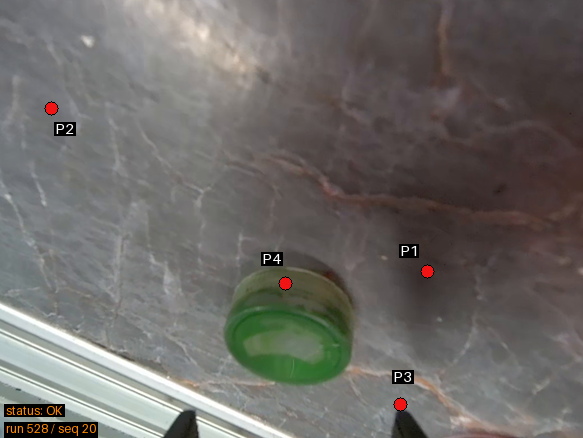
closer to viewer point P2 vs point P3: point P2
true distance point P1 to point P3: 60 millimetres
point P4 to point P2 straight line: 61 millimetres
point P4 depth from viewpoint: 93 millimetres
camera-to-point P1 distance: 88 millimetres
